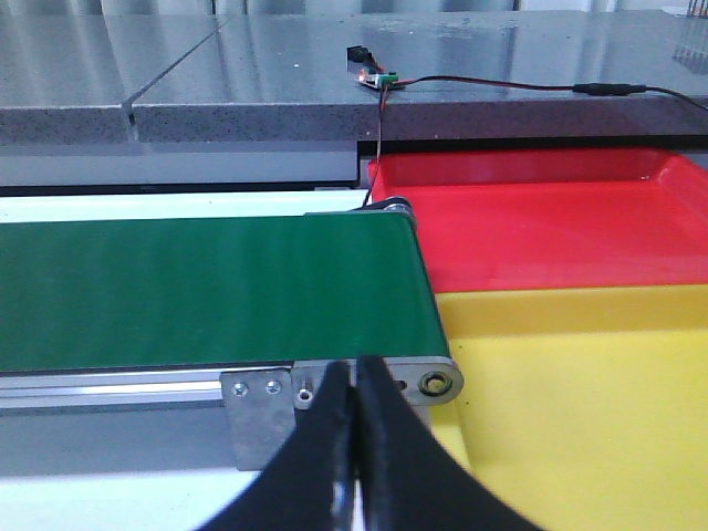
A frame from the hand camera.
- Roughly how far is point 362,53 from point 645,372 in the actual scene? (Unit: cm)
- 48.8 centimeters.
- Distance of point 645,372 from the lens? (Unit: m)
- 0.344 meters.
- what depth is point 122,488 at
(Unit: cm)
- 28.2 centimeters.
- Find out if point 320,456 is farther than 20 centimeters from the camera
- No.
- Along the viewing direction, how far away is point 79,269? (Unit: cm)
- 33.2 centimeters.
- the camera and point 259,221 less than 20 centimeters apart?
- No.
